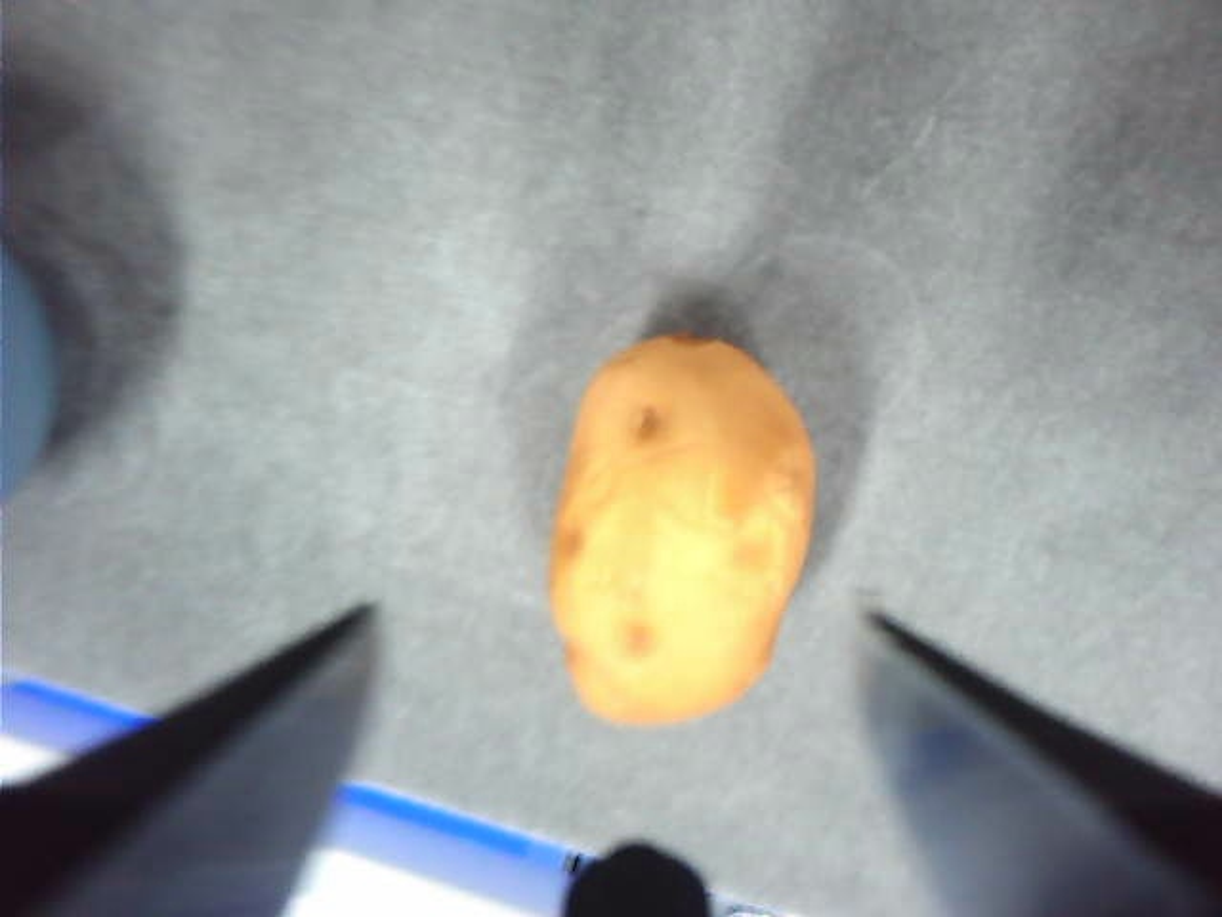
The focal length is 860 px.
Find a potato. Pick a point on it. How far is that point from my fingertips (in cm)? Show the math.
Where the fingertips would meet: at (625, 622), depth ≈ 13.4 cm
Potato: at (684, 514), depth ≈ 18.4 cm
Ahead = object depth − fingertip depth = 18.4 − 13.4 = 5.0 cm
Right of the fingertips ≈ 1.3 cm
Down from the fingertips ≈ -1.3 cm
Total distance = √(ahead² + right² + down²) = √(5.0² + 1.3² + (-1.3)²) = 5.3 cm
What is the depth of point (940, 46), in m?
0.20
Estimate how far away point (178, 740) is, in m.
0.09
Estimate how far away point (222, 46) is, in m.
0.23
